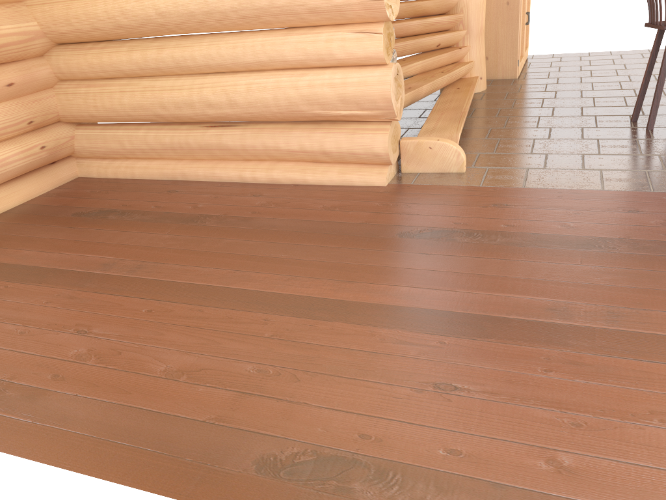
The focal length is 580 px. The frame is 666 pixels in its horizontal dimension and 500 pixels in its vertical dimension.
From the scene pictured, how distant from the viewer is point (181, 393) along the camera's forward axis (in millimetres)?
2416

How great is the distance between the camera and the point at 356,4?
393 cm

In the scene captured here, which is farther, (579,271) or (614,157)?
(614,157)

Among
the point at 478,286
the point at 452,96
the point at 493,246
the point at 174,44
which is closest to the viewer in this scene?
the point at 478,286

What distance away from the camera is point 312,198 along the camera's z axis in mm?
4363

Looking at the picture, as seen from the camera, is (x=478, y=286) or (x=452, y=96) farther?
(x=452, y=96)

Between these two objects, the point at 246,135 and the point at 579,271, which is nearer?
the point at 579,271

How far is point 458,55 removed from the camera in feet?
22.2

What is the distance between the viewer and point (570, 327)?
2.57 m

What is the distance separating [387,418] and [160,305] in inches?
59.5

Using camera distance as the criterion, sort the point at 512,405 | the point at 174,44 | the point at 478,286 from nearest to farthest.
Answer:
the point at 512,405, the point at 478,286, the point at 174,44

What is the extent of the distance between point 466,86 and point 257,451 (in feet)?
18.1

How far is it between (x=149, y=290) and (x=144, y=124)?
8.06ft

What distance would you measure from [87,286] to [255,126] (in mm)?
2016

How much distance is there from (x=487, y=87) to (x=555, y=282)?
5045mm

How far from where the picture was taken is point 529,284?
2931mm

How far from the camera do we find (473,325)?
2648 millimetres

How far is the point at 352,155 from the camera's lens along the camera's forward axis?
14.6ft

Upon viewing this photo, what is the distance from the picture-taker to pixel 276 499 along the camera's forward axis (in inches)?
74.0

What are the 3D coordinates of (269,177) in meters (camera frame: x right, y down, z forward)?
(-0.52, -0.60, 4.75)

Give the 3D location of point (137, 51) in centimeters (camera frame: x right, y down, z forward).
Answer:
(-161, -164, 476)

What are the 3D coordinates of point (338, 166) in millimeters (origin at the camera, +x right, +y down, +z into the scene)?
(44, -666, 4593)

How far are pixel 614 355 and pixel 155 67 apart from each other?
159 inches
